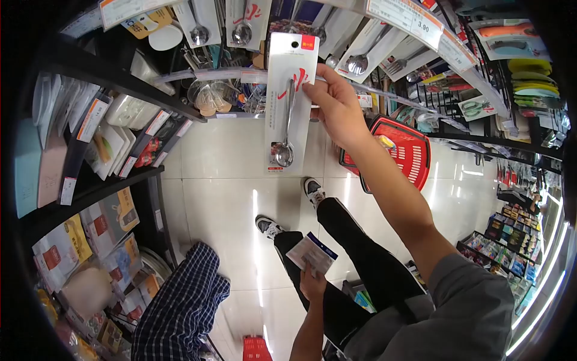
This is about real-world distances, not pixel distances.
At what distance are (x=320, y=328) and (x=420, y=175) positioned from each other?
87.1cm

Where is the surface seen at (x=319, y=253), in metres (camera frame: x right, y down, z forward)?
(0.095, 0.278, 0.671)

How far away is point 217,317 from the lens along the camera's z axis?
1.044 m

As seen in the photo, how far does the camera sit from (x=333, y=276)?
3.839ft

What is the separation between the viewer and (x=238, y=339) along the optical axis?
113.7cm

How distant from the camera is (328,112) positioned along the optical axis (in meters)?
0.220

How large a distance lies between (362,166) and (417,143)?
790mm

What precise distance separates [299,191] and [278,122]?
2.556ft

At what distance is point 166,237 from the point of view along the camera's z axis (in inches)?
30.30

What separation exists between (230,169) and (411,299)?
3.038 feet

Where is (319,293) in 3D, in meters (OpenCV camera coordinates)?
(0.076, 0.354, 0.499)

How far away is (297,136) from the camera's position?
0.275 metres

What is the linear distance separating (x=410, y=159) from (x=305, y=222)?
0.700 metres

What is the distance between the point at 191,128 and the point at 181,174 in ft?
0.802

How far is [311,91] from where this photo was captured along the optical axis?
0.222 m

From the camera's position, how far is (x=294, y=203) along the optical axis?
104.8 cm

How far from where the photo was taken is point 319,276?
1.825ft

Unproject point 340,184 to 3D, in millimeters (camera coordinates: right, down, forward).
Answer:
(254, 18, 1023)
